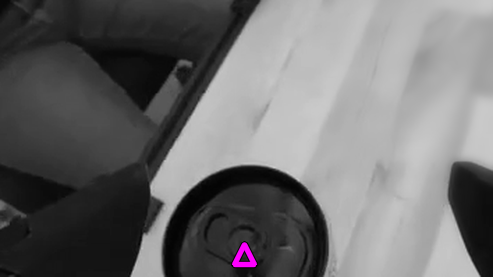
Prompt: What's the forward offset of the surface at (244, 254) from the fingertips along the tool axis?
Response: approx. 20 mm

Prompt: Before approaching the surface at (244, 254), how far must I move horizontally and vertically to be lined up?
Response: left: 16 mm / down: 39 mm

